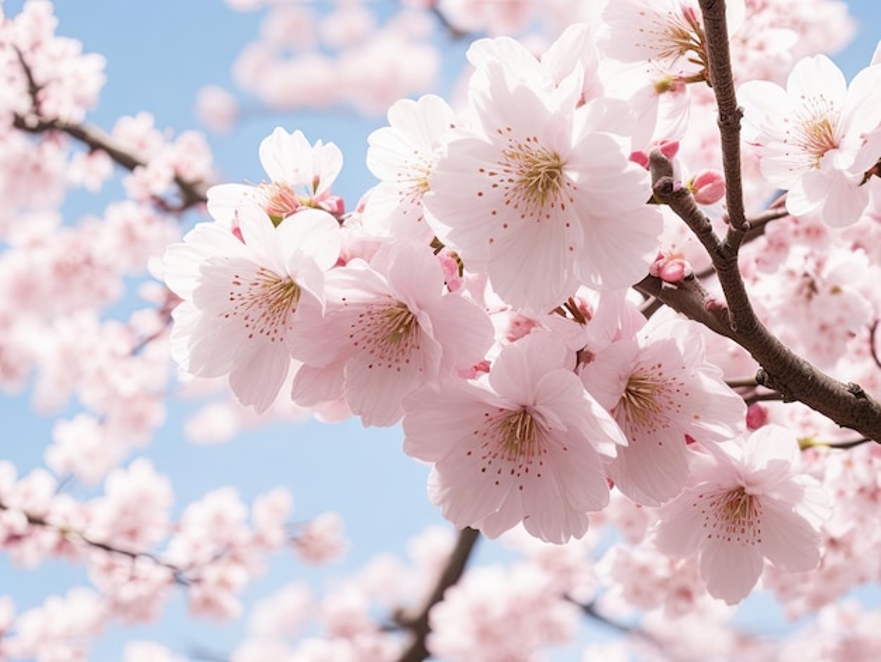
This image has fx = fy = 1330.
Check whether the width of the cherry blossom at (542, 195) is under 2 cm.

No

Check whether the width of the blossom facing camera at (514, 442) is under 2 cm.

No

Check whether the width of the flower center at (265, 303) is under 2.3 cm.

Yes

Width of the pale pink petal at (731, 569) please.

1.1 cm

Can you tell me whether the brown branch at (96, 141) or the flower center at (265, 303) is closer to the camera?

The flower center

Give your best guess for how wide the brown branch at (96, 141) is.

0.8 cm

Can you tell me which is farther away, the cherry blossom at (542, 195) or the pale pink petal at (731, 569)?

The pale pink petal

